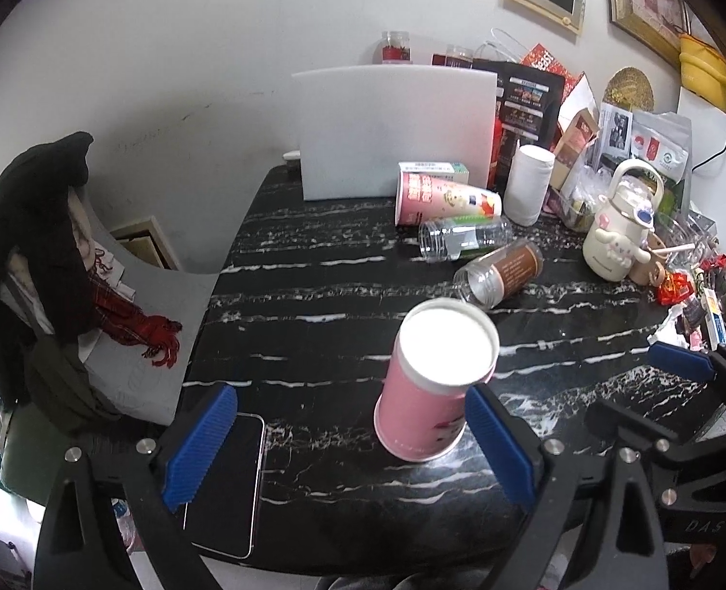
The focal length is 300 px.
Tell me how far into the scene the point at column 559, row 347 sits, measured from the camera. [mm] Around 298 mm
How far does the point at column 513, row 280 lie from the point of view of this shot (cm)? Around 31.2 cm
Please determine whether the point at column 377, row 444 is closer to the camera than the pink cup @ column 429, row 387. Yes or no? No
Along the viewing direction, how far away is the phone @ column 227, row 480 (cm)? Around 21.2 cm
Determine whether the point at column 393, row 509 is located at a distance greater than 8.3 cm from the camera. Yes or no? Yes
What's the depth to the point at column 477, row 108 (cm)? Around 39.9 cm
